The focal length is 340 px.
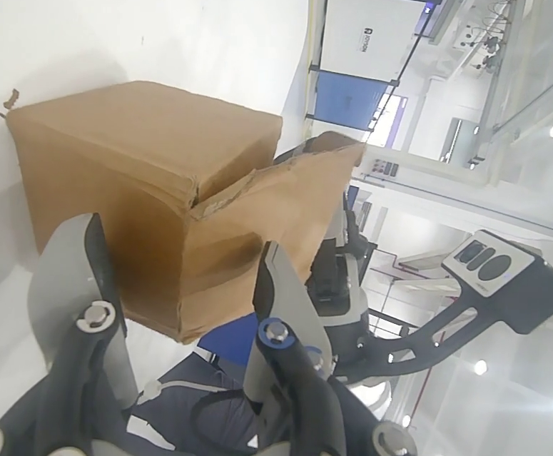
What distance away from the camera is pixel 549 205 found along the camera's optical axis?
18.996 feet

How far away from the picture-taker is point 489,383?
5619 mm

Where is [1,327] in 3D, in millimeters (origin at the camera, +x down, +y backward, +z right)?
(45, -129, -124)

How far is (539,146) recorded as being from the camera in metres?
6.066

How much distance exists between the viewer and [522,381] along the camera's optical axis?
17.184 feet

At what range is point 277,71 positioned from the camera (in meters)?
0.519

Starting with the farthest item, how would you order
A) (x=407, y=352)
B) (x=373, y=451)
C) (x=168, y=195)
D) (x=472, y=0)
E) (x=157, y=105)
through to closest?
(x=472, y=0), (x=407, y=352), (x=157, y=105), (x=168, y=195), (x=373, y=451)

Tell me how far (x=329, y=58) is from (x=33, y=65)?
496.7 centimetres

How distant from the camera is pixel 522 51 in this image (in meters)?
5.614

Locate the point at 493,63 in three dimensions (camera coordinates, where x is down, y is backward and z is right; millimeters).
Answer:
(-2560, -6157, 3362)

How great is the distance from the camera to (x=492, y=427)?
5210mm

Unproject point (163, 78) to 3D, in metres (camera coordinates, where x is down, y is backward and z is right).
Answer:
(-0.096, -0.213, -0.071)

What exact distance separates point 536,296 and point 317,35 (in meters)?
4.720

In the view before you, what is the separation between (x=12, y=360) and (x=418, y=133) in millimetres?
7389

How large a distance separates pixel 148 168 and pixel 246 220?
38 mm

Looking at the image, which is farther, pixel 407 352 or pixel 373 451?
pixel 407 352

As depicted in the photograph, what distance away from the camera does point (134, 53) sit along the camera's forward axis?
0.175 metres

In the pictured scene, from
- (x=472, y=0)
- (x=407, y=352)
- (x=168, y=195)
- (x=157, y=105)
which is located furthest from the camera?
(x=472, y=0)

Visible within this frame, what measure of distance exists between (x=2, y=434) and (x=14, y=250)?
0.098m

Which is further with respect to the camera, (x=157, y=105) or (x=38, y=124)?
(x=157, y=105)

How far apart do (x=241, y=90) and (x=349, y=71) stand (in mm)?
4786

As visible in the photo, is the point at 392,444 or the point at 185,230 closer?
the point at 392,444

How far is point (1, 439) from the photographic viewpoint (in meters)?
0.054
